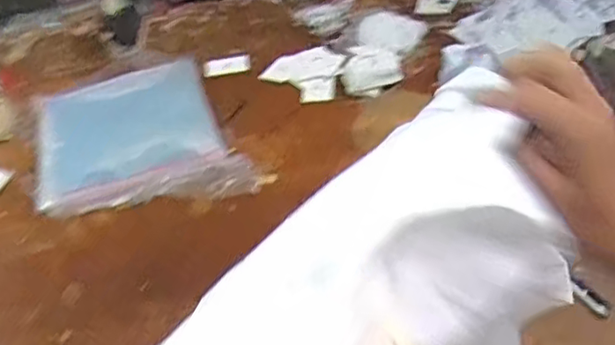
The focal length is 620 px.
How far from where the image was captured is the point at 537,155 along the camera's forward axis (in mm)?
338

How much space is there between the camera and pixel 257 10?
1425 mm

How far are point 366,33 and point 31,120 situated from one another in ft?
2.42

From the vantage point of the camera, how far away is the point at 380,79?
1.26 m

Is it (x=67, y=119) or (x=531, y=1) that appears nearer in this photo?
(x=67, y=119)

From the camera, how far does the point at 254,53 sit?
4.823 feet

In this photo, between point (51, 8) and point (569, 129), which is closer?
point (569, 129)

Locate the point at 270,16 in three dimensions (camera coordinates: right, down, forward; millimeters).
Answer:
(-84, -361, 1423)

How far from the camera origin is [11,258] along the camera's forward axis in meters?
0.99

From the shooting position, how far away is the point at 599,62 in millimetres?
1127

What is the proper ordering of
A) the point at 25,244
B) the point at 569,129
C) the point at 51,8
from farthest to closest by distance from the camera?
the point at 51,8 > the point at 25,244 > the point at 569,129

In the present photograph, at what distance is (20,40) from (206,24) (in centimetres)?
51.8

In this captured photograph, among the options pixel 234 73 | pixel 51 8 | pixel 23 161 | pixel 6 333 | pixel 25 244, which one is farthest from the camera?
pixel 51 8

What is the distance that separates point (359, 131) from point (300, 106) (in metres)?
0.15

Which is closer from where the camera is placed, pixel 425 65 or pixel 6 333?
pixel 6 333

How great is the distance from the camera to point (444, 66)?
3.939ft

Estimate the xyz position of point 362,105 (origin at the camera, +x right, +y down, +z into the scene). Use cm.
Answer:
(10.6, -13.0, 118.9)

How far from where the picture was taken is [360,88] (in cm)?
128.7

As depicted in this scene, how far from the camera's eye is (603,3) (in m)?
1.24

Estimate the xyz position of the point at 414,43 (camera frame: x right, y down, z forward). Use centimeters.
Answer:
(22.5, -27.1, 129.4)

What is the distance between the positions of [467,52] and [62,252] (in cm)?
81.9

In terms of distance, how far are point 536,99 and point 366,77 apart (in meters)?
0.95

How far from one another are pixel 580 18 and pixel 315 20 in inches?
22.78
